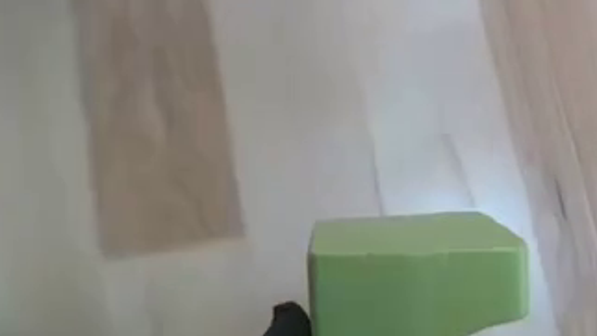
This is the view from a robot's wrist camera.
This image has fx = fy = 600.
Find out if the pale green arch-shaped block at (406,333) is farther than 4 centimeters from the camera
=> yep
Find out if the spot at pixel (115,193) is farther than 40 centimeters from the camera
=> nope
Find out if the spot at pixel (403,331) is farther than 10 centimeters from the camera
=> nope
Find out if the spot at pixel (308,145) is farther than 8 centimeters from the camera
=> yep
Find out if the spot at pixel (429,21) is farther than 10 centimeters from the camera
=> yep
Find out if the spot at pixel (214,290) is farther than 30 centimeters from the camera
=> nope
